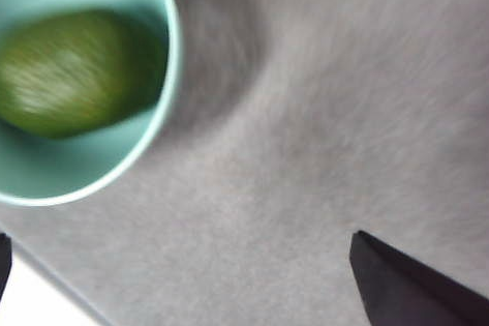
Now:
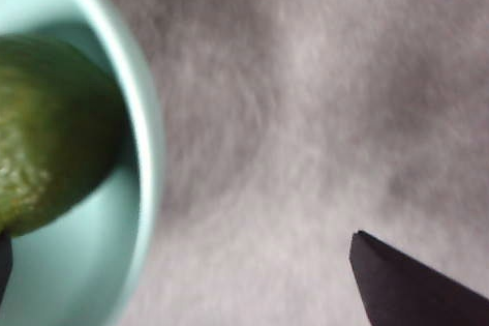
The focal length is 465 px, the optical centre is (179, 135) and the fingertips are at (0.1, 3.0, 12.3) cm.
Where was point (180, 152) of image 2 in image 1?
[190, 85]
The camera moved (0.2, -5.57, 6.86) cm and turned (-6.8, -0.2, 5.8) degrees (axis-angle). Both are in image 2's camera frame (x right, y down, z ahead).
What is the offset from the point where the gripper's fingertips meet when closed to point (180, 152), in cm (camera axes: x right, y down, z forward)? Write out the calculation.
Same point in image 1: (190, 85)
Lens distortion: small
Corrected for the turn = (190, 85) rotated by (6.8, 0.2, -5.8) degrees = (184, 27)
Shift in y = 27 - 152 = -125 px
Pixels from centre = 27 - 135 = -108 px
Depth = (focal length * move down - pixels from centre * move ahead) / shift = (465 * (-5.57) - (-108) * 6.86) / (-125) = (-2590.05 - (-740.88)) / (-125) = -1849.17 / (-125) = 14.8 cm
Right of the camera = (x - centre x) * depth / focal length = (180 - 179) * 14.8 / 465 = 0.0 cm
Down from the camera = (y - centre y) * depth / focal length = (152 - 135) * 14.8 / 465 = 0.5 cm
From the fingertips = (right, down, depth) - fingertips = (0.0, 0.5, 14.8) - (0.1, 3.0, 12.3) = (-0.1, -2.5, 2.5) cm
Between the fingers? no
